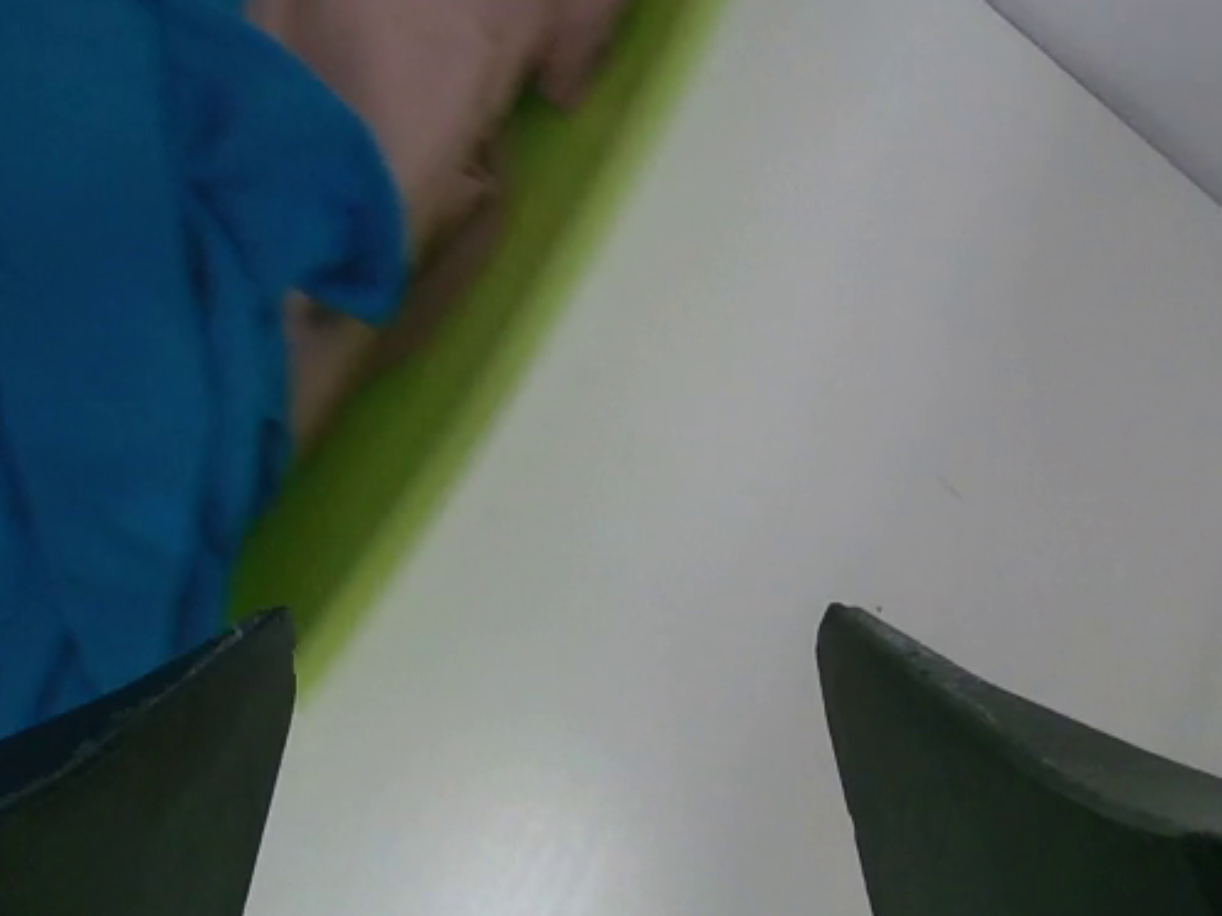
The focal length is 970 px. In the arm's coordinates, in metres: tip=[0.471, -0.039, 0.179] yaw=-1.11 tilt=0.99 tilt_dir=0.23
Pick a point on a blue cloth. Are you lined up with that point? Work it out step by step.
Blue cloth: pixel (55, 183)
Spot straight below the gripper: (395, 616)
Offset right in the picture ≈ -0.086 m
Offset up in the picture ≈ 0.097 m
Picture right, in the arm's axes = (cos(yaw), sin(yaw)) = (cos(-1.11), sin(-1.11)) = (0.445, -0.896)
Picture up, in the arm's axes = (-sin(yaw), cos(yaw)) = (0.896, 0.445)
Move = offset right * picture right + offset up * picture up = -0.086 * (0.445, -0.896) + 0.097 * (0.896, 0.445) = (0.049, 0.120) m
Goal = tip + move = (0.471, -0.039) + (0.049, 0.120) = (0.520, 0.081) m
Length of the move = sqrt(0.049^2 + 0.120^2) = 0.130 m
Lined up (within 0.02 m)? 0.130 >= 0.02, so no
